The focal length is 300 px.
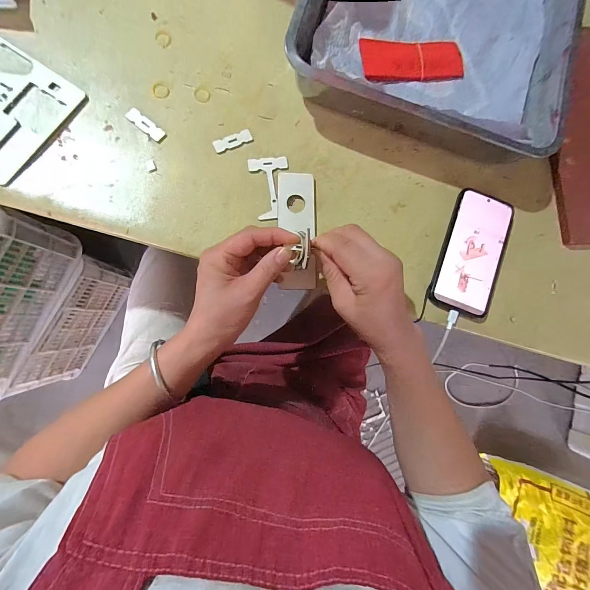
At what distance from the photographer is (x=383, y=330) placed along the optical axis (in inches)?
11.31

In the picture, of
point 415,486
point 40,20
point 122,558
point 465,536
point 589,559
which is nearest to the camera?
point 122,558

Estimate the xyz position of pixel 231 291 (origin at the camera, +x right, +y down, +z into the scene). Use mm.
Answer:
(-60, -4, 281)

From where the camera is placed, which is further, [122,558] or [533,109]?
[533,109]

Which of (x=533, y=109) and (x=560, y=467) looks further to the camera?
(x=560, y=467)

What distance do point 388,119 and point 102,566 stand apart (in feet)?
1.608

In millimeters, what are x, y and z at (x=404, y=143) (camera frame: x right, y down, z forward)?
(147, -202, 400)

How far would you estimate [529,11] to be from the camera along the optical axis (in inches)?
17.09

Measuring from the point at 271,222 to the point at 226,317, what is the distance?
14.5 cm

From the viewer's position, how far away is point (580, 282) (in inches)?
16.19

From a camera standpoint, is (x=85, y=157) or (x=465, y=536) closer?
(x=465, y=536)

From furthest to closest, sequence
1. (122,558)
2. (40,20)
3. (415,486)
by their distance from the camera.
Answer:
(40,20) → (415,486) → (122,558)

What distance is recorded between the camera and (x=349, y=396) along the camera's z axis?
1.695 feet

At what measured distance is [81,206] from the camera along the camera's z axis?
13.59 inches

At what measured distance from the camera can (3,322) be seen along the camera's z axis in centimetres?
61.7

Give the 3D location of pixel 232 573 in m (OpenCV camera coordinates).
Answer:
(-0.034, 0.153, 0.164)

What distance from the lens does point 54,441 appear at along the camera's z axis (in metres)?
0.266

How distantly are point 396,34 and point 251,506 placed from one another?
0.572 metres

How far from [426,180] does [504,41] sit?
0.237m

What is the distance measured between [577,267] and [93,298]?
1.084 metres

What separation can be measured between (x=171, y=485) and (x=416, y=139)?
46.0cm

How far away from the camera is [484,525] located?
0.274m

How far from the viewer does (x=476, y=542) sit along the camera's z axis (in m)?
0.256
